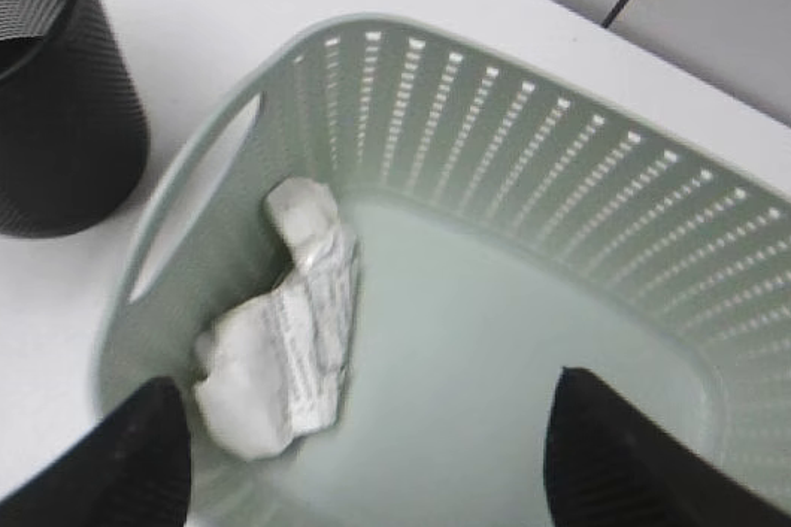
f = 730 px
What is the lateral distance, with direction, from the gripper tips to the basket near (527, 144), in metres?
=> 0.048 m to the right
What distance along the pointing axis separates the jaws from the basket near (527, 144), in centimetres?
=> 11.5 cm
